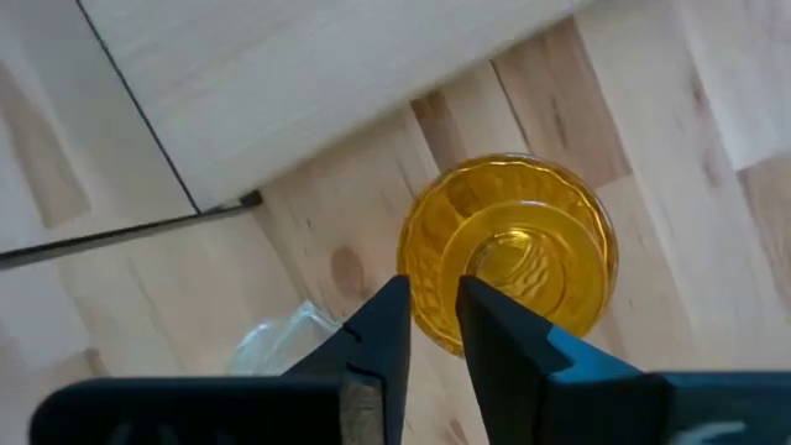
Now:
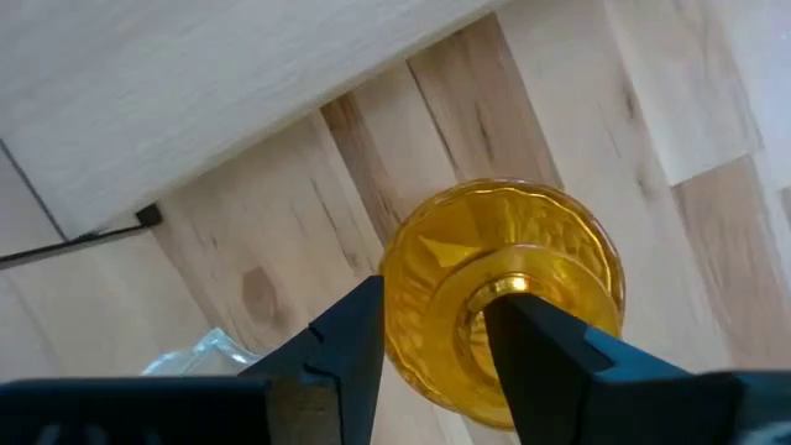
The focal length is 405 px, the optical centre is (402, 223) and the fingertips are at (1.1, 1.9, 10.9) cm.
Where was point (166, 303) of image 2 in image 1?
[263, 277]
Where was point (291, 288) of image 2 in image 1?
[376, 264]
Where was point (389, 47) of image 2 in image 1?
[475, 51]
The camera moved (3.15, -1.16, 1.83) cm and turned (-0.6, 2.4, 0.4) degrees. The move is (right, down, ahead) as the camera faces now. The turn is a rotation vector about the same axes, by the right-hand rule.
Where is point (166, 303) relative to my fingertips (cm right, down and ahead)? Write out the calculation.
Match in image 1: (263, 277)
Lens distortion: small
With the camera's turn undone = (263, 277) rotated by (0.6, -2.4, -0.4) degrees = (244, 275)
Parallax in x = 244 - 166 = 78 px
Pixels from centre = 244 - 402 = -158 px
Depth = (focal length * move right - pixels from centre * move ahead) / parallax = (405 * 3.15 - (-158) * 1.83) / 78 = (1275.75 - (-289.14)) / 78 = 1564.89 / 78 = 20.1 cm
Right of the camera ~ -11.9 cm
Down from the camera ~ 4.0 cm
From the fingertips = (right, down, depth) - fingertips = (-11.9, 4.0, 20.1) - (1.1, 1.9, 10.9) = (-13.0, 2.1, 9.2) cm
Between the fingers? no
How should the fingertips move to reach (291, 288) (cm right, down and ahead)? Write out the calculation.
Match in image 1: (376, 264)
Lens distortion: small
With the camera's turn undone = (376, 264) rotated by (0.6, -2.4, -0.4) degrees = (359, 260)
Parallax in x = 359 - 291 = 68 px
Pixels from centre = 359 - 402 = -43 px
Depth = (focal length * move right - pixels from centre * move ahead) / parallax = (405 * 3.15 - (-43) * 1.83) / 68 = (1275.75 - (-78.69)) / 68 = 1354.44 / 68 = 19.9 cm
Right of the camera = (x - centre x) * depth / focal length = (291 - 402) * 19.9 / 405 = -5.5 cm
Down from the camera = (y - centre y) * depth / focal length = (288 - 223) * 19.9 / 405 = 3.2 cm
From the fingertips = (right, down, depth) - fingertips = (-5.5, 3.2, 19.9) - (1.1, 1.9, 10.9) = (-6.6, 1.3, 9.0) cm
Between the fingers? no
